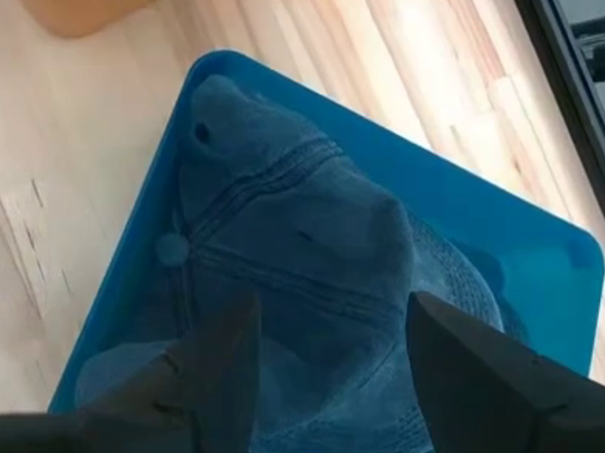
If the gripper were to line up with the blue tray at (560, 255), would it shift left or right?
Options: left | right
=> right
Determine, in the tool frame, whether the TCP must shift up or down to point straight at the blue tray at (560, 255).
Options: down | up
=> down
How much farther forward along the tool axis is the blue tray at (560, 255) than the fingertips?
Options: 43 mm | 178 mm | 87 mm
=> 178 mm
